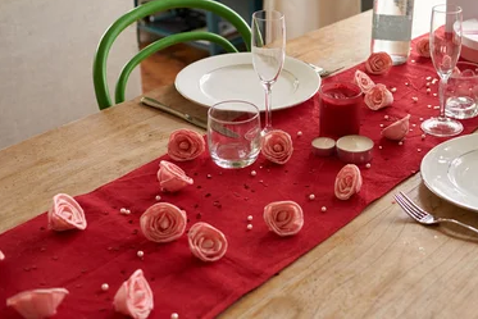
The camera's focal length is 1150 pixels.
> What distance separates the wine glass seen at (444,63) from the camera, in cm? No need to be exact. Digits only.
182
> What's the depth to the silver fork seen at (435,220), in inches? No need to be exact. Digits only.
62
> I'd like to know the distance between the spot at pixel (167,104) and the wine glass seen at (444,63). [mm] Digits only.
456
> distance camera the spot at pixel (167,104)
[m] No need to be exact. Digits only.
1.88
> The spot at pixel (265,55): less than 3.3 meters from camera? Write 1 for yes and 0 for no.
1
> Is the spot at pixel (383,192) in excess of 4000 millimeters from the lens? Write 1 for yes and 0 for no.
0
